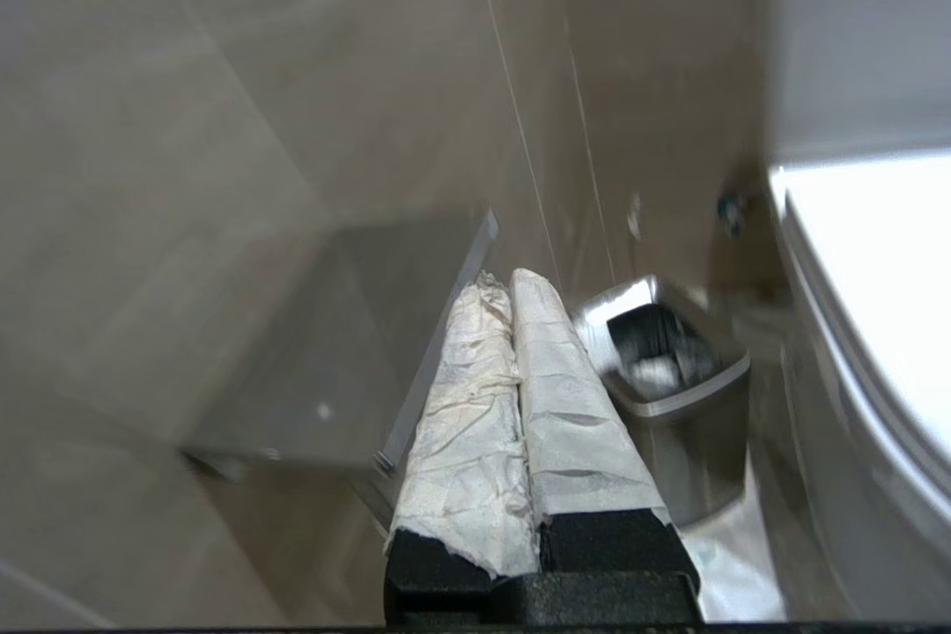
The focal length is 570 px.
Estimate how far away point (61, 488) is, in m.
0.197
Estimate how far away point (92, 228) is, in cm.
20.4
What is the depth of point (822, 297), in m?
0.544
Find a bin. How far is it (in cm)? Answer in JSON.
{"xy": [671, 362], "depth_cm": 87.1}
